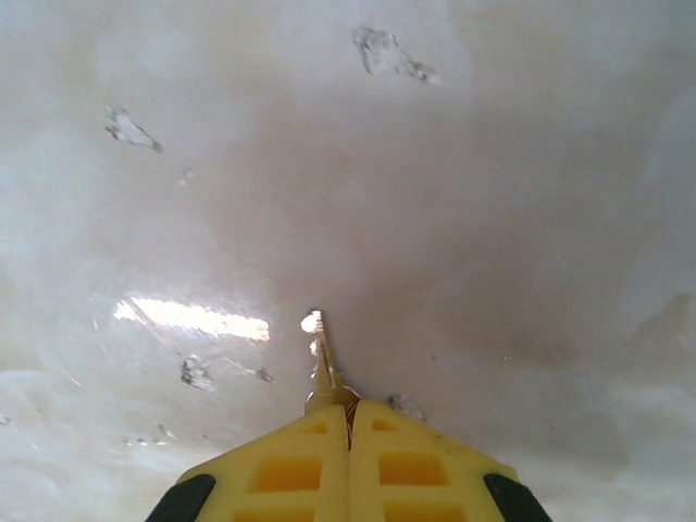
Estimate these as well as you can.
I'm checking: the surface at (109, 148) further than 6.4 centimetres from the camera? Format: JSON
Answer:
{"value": true}
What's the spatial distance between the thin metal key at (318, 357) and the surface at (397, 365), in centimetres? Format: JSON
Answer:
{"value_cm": 1.7}
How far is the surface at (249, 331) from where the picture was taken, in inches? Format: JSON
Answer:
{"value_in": 3.7}
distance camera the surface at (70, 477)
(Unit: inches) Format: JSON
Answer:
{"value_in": 4.3}
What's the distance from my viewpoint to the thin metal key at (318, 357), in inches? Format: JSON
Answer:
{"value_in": 3.7}
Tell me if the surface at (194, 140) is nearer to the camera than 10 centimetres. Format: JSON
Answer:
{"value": true}
